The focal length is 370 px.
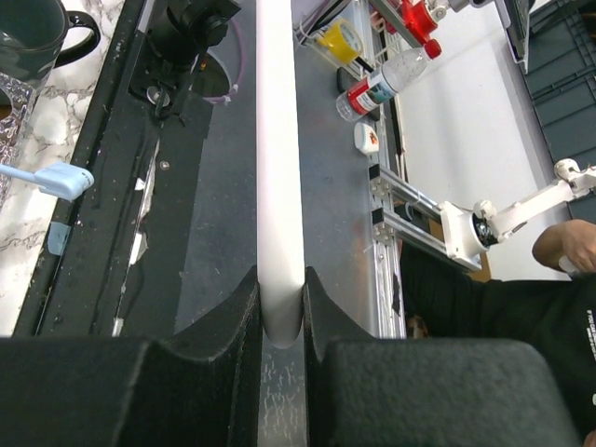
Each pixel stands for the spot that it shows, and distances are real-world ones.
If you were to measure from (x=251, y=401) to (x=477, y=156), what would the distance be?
2.467 m

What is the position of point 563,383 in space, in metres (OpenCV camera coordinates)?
(0.562, 0.332, 0.771)

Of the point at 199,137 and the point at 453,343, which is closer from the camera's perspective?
the point at 453,343

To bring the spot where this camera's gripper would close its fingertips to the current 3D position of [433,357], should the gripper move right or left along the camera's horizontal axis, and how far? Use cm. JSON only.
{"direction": "right", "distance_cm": 1.9}

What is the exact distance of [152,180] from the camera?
0.440 meters

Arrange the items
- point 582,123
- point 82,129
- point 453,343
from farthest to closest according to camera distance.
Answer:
1. point 582,123
2. point 82,129
3. point 453,343

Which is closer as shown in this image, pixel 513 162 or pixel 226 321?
pixel 226 321

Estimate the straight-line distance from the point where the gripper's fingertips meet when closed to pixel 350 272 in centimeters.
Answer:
51.7

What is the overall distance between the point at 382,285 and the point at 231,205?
0.350 meters

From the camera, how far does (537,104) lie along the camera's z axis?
2018mm

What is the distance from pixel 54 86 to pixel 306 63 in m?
0.505

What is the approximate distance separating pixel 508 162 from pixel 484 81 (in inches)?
25.11

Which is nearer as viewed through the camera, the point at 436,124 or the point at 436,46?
the point at 436,46

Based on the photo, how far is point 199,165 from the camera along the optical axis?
495 mm

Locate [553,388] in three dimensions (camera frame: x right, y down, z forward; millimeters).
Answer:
(23, 15, 33)

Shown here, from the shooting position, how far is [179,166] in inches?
18.57

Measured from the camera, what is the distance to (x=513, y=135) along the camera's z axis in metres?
2.110

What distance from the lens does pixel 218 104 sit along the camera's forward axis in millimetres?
553

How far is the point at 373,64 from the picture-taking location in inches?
39.82

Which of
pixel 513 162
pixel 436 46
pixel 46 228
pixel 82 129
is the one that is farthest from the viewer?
pixel 513 162

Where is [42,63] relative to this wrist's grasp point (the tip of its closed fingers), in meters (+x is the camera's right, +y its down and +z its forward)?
(-0.208, -0.155, 0.151)

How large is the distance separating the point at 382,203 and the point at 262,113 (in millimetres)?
682

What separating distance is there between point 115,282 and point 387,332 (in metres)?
0.479

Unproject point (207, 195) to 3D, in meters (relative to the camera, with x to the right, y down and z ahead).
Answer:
(-0.126, -0.044, 0.488)

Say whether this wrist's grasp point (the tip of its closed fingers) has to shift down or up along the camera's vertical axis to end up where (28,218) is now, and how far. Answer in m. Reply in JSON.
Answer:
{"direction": "up", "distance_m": 0.028}

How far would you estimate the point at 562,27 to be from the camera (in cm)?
203.5

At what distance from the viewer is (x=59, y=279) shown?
0.345 metres
